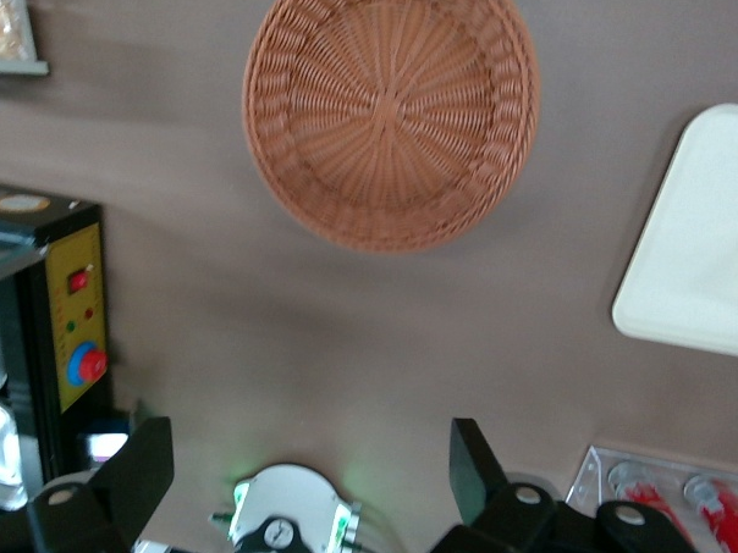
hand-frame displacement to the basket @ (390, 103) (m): 0.057 to the right, 0.175 up and 0.376 forward
